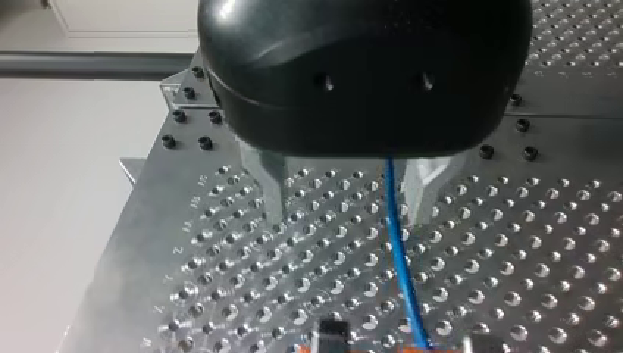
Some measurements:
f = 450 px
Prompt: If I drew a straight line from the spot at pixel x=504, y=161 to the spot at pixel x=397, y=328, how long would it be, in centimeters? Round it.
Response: Approximately 15 centimeters

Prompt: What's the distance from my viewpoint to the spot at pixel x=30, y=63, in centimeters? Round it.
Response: Approximately 49 centimeters

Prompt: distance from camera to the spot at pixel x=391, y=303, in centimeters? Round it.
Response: Approximately 26 centimeters

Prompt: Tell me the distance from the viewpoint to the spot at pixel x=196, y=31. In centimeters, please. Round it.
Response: Approximately 170 centimeters

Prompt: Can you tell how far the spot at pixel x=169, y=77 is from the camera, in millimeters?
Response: Approximately 481 millimeters

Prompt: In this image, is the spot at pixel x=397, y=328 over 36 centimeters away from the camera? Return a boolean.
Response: False

